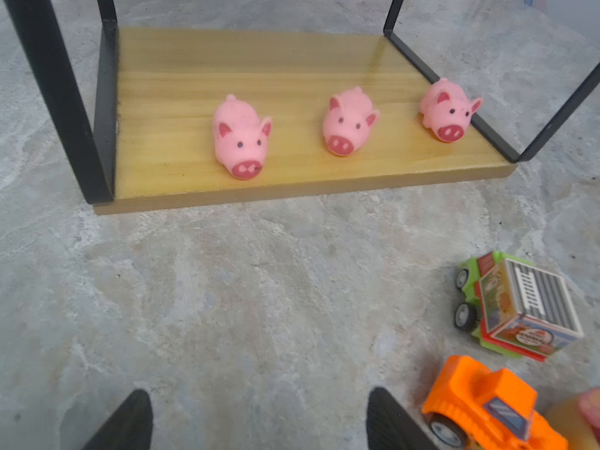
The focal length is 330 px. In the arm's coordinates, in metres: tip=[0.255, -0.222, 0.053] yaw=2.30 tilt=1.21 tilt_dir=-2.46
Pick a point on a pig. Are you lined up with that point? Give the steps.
Pig: at (242, 134)
Going straight down, the gripper lands at: (243, 440)
Offset right in the image ~ -0.008 m
Offset up in the image ~ 0.128 m
Image right, in the arm's axes = (cos(yaw), sin(yaw)) = (cos(2.30), sin(2.30)) = (-0.666, 0.746)
Image up, in the arm's axes = (-sin(yaw), cos(yaw)) = (-0.746, -0.666)
Move = offset right * image right + offset up * image up = -0.008 * (-0.666, 0.746) + 0.128 * (-0.746, -0.666) = (-0.090, -0.091) m
New position = tip + move = (0.255, -0.222) + (-0.090, -0.091) = (0.165, -0.313) m
Distance to move = sqrt((-0.090)**2 + (-0.091)**2) = 0.128 m
Lined up (within 0.02 m)? 0.128 >= 0.02, so no
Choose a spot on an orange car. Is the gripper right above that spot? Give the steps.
Orange car: at (481, 414)
Going straight down, the gripper lands at: (243, 440)
Offset right in the image ~ 0.086 m
Offset up in the image ~ 0.005 m
Image right, in the arm's axes = (cos(yaw), sin(yaw)) = (cos(2.30), sin(2.30)) = (-0.666, 0.746)
Image up, in the arm's axes = (-sin(yaw), cos(yaw)) = (-0.746, -0.666)
Move = offset right * image right + offset up * image up = 0.086 * (-0.666, 0.746) + 0.005 * (-0.746, -0.666) = (-0.061, 0.061) m
New position = tip + move = (0.255, -0.222) + (-0.061, 0.061) = (0.194, -0.161) m
Distance to move = sqrt((-0.061)**2 + 0.061**2) = 0.086 m
Lined up (within 0.02 m)? 0.086 >= 0.02, so no
